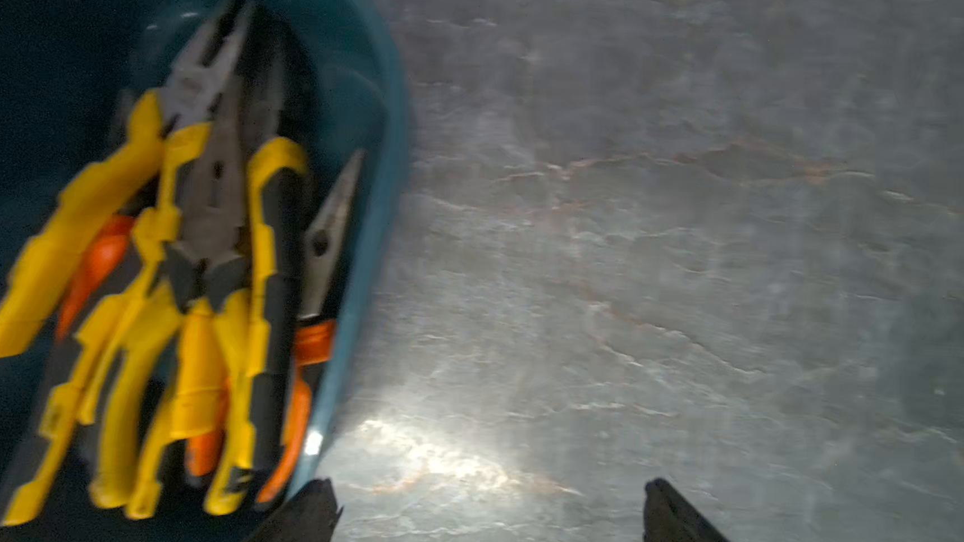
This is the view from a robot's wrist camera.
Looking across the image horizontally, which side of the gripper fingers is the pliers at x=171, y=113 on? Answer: Left
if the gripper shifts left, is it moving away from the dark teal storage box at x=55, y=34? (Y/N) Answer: N
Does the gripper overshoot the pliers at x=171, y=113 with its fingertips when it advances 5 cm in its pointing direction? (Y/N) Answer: N
